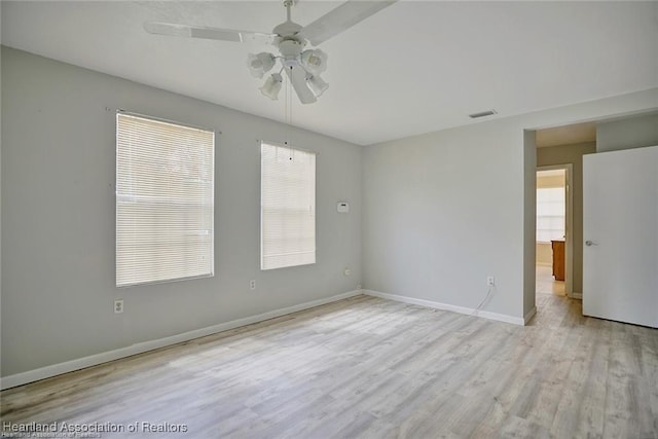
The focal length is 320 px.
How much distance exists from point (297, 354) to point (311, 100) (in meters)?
2.28

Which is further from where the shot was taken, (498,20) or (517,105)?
(517,105)

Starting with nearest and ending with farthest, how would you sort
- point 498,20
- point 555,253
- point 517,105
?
point 498,20 < point 517,105 < point 555,253

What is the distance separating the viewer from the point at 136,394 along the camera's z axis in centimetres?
236

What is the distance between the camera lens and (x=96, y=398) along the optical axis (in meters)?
2.31

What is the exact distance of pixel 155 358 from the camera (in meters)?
2.96

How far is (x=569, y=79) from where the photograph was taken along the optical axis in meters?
2.97

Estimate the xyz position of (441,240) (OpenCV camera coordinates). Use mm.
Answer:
(1631, 298, 4648)

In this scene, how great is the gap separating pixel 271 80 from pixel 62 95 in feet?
6.49

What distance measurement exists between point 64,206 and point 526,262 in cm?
491

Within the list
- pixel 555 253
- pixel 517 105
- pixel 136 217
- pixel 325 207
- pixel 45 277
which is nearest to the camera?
pixel 45 277

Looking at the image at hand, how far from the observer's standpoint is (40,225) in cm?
257

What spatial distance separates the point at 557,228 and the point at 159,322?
983cm

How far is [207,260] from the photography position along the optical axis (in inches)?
141

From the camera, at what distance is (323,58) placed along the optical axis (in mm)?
1850

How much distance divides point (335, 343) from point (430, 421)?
4.57 feet

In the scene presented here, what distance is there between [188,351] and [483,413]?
2.60m

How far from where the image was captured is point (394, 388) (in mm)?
2455

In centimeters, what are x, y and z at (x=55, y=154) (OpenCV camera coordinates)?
(-226, -53, 264)

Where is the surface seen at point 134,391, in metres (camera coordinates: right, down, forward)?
(-1.46, 1.28, 2.40)

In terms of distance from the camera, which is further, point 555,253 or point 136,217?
point 555,253

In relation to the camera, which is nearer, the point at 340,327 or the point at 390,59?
the point at 390,59

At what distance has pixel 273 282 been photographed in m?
4.23
